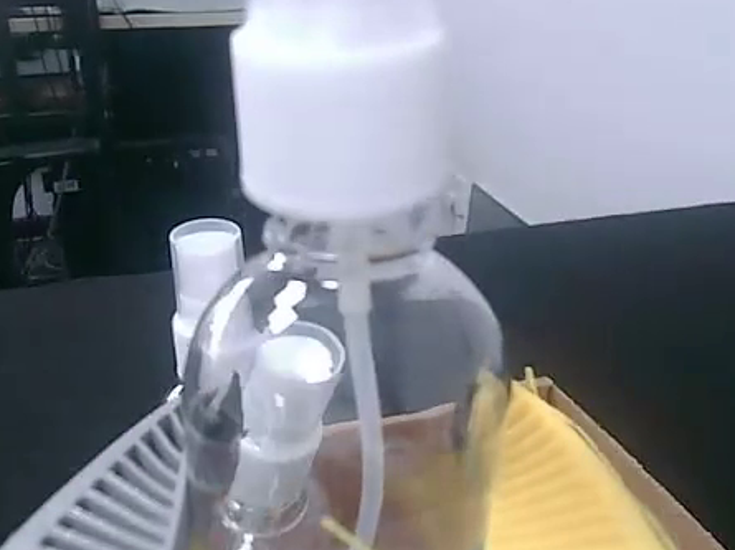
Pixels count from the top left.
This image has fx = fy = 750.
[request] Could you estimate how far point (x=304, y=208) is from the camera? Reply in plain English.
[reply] The depth is 8.2 cm.
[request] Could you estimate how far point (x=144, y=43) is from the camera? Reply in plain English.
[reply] The depth is 175.5 cm.
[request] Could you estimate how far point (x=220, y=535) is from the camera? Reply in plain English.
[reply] The depth is 9.8 cm.
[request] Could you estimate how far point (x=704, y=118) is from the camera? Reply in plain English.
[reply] The depth is 98.2 cm.
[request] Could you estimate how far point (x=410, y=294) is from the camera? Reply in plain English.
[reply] The depth is 9.1 cm.
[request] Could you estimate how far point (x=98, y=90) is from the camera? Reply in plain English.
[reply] The depth is 134.4 cm.
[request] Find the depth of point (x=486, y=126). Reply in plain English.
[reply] Approximately 149.5 cm.
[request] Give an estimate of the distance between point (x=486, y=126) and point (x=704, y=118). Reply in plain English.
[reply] About 55.8 cm.
